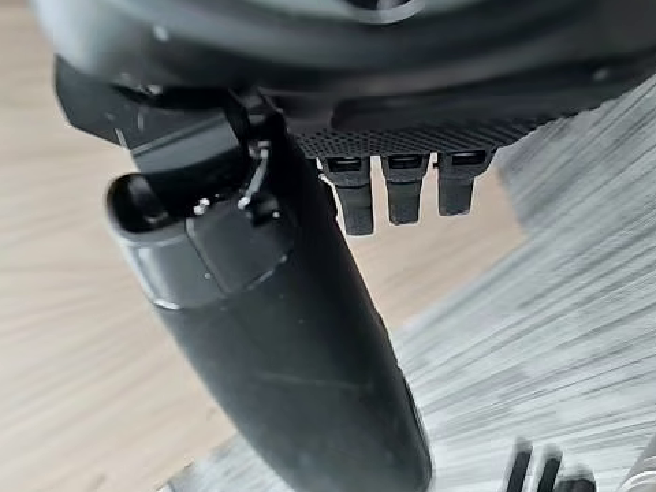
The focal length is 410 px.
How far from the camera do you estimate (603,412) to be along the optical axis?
2.123ft

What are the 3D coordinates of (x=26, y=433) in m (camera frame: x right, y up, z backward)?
(-0.194, -0.122, -0.278)

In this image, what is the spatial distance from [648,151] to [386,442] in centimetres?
59.6

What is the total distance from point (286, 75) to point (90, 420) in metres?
0.33

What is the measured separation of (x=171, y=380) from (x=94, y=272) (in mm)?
100

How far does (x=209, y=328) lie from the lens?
6.1cm

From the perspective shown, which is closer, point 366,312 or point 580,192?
point 366,312

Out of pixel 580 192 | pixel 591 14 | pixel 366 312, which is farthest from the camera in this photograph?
pixel 580 192

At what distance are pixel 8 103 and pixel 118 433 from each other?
25.8cm

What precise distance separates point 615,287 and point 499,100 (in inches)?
26.20

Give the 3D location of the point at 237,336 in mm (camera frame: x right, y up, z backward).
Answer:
(-13, -13, -61)

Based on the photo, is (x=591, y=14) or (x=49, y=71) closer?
(x=591, y=14)

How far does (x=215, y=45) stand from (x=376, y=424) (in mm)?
69

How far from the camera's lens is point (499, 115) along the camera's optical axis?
55 millimetres

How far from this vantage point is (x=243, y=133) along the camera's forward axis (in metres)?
0.06

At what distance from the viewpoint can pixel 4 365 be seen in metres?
0.28

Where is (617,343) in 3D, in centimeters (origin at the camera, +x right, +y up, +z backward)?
(44.3, -15.0, -59.7)

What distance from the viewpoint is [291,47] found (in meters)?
0.04

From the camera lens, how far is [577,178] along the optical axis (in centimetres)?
57.7

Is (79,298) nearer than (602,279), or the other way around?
(79,298)

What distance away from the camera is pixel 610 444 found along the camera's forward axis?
2.142ft

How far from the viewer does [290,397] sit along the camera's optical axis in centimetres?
6.6

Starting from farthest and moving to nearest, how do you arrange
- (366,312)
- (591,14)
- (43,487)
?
1. (43,487)
2. (366,312)
3. (591,14)
